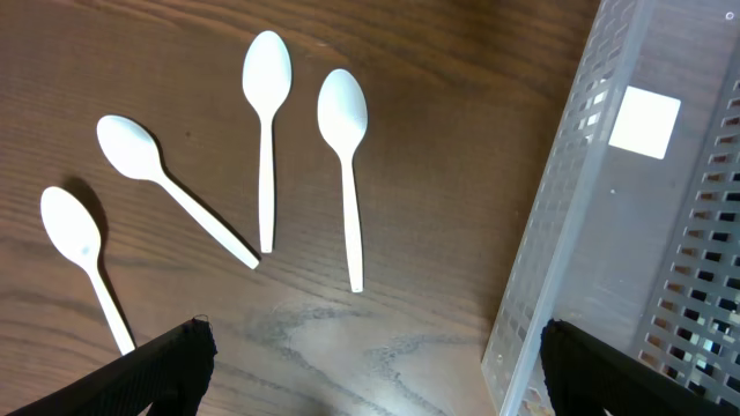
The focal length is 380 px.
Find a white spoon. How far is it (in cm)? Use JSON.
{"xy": [266, 75], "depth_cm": 28.2}
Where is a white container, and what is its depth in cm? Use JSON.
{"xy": [626, 269], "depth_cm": 28.0}
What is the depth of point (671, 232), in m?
0.278
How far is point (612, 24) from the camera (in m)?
0.231
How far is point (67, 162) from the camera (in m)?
0.293
